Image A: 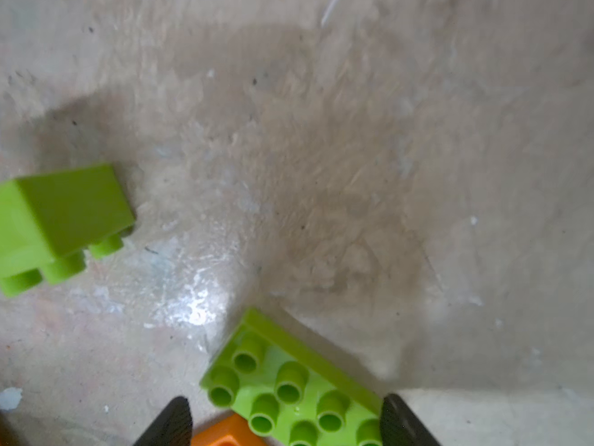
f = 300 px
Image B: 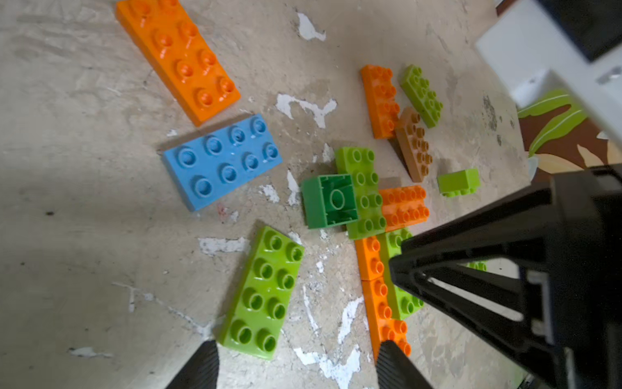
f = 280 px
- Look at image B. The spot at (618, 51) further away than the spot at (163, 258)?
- No
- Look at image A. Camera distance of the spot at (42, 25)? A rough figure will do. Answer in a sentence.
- The depth of the spot at (42, 25) is 0.09 meters.
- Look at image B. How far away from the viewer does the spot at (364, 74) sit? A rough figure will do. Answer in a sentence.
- The spot at (364, 74) sits 0.26 meters from the camera.
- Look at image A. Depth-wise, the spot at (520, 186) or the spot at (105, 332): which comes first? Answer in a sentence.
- Between the spot at (105, 332) and the spot at (520, 186), the nearer to the camera turns out to be the spot at (520, 186).
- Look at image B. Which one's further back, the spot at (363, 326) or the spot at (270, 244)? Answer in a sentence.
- Depth comparison of the spot at (363, 326) and the spot at (270, 244): the farther is the spot at (363, 326).
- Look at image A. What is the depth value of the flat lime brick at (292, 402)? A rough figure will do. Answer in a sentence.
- The flat lime brick at (292, 402) lies at roughly 0.09 meters from the camera.
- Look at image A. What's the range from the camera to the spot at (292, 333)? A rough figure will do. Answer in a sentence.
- The distance between the lens and the spot at (292, 333) is 0.10 meters.
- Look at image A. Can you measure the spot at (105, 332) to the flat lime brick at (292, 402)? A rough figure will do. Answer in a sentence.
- The distance from the spot at (105, 332) to the flat lime brick at (292, 402) is 0.08 meters.
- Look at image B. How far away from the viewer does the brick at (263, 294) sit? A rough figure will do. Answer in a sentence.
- Looking through the camera, the brick at (263, 294) is about 0.15 meters away.
